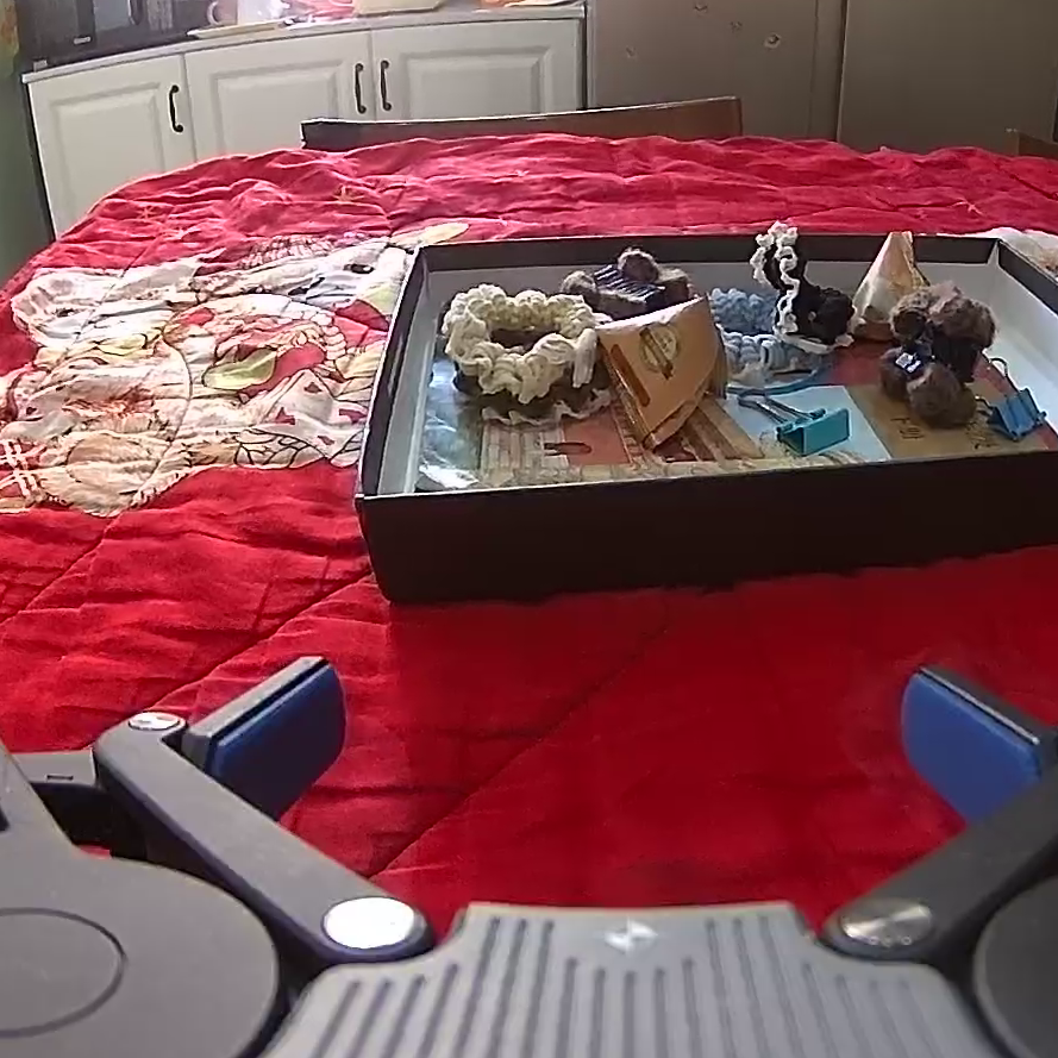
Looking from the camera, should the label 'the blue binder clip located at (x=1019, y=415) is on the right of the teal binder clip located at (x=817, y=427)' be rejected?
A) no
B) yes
A
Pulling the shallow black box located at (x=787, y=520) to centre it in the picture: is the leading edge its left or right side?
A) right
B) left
B
